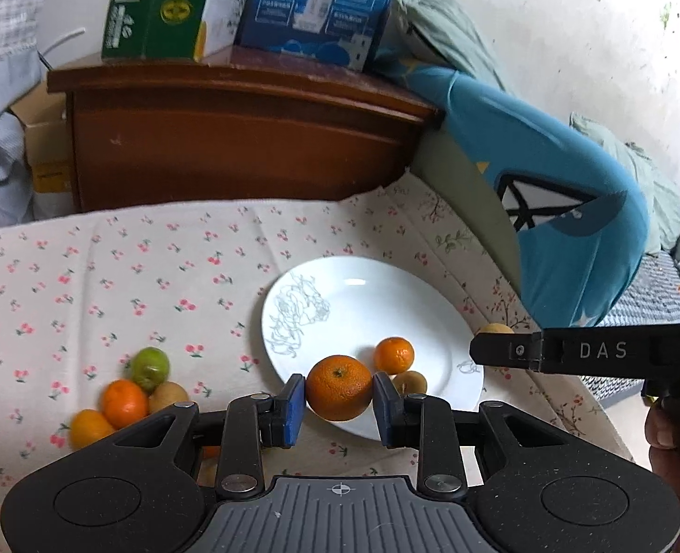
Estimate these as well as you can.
Now find how far the surface at (66, 254) is from the surface at (192, 71). [cm] A rough figure will do. Leave out the unit.
Answer:
23
Tell me the distance from the viewpoint to the surface at (66, 254). [cm] A rough figure will do. Leave out the unit.
Answer:
27
Quick one: depth of the surface at (170, 426) in cm? A rough figure will do. Leave out the unit.
Answer:
8
Can you tell if the surface at (192, 71) is closer to the camera than the surface at (283, 371)? (Y/N)
Answer:
N
How far away from the viewer does the surface at (500, 388) sit in cm? A rough figure will do. Leave out the unit.
Answer:
30
depth from camera for the surface at (211, 86)
[cm] A rough figure will do. Leave out the unit.
Answer:
32
Estimate the distance that separates the surface at (500, 388) and the surface at (488, 149). [cm] A rough figure will do. Leave out the unit.
Answer:
25
Estimate how far from the lens the surface at (488, 149) is. [cm] A rough figure will do. Leave out the unit.
Answer:
34
